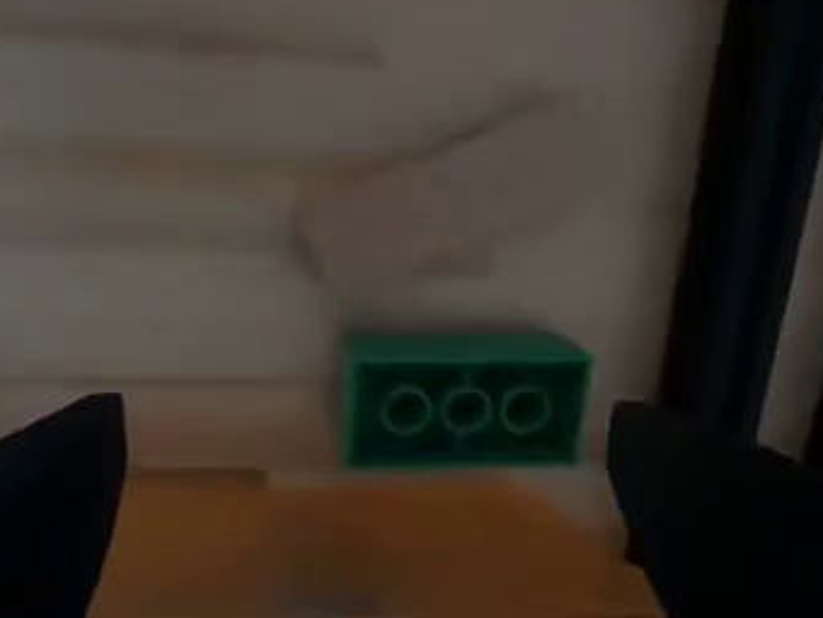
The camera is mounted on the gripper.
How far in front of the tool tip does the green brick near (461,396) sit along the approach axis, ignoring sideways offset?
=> About 93 millimeters, forward only.
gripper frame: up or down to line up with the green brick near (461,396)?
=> Shift down.
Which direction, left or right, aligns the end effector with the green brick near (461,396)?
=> The answer is right.
